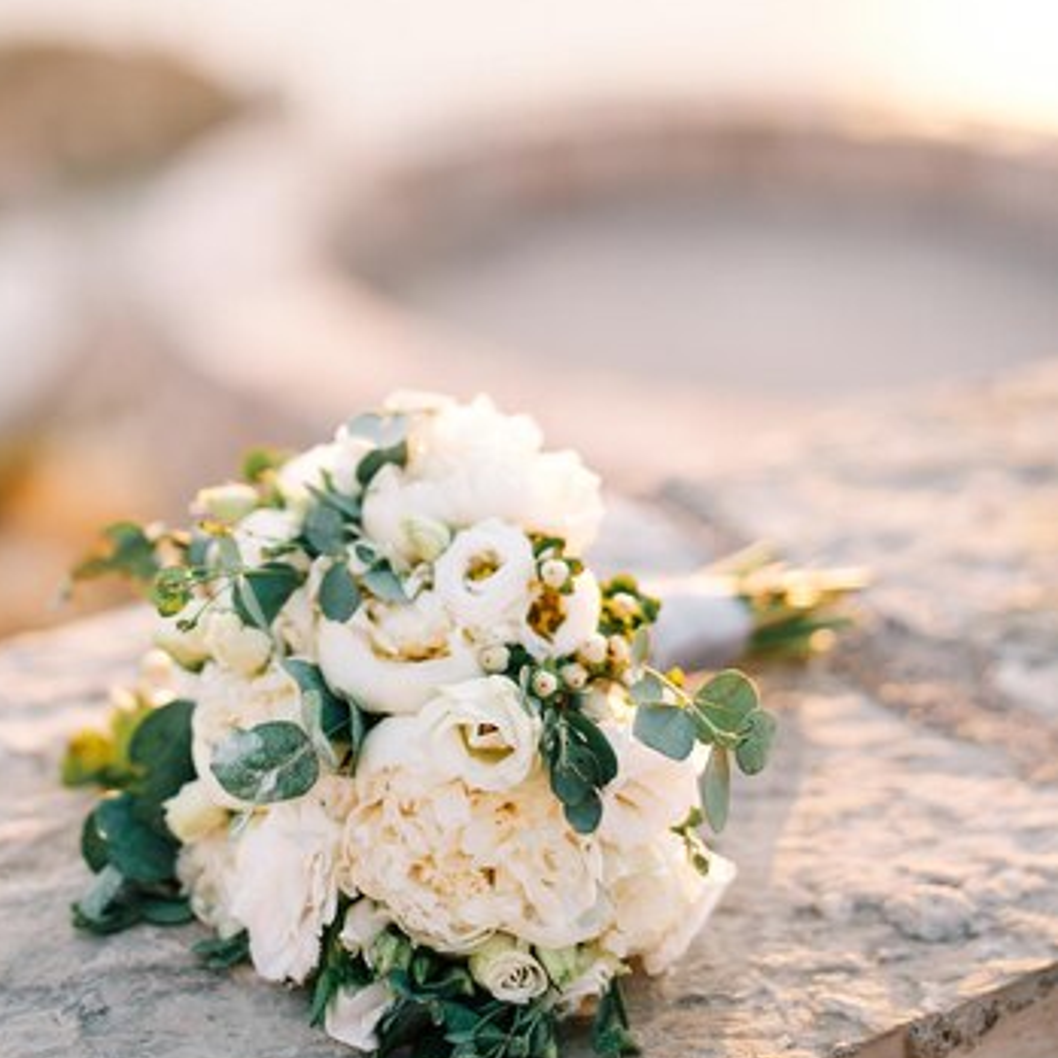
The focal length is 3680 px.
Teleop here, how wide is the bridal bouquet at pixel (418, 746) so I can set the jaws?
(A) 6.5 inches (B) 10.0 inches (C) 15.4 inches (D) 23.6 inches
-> B
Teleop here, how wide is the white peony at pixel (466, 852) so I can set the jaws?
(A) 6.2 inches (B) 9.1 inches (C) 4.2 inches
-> C
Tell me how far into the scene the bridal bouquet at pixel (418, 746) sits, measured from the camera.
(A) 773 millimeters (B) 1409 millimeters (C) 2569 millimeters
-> B
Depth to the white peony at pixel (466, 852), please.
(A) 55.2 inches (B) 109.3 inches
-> A
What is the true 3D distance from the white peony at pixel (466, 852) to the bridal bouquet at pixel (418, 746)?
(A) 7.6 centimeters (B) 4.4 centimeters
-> B
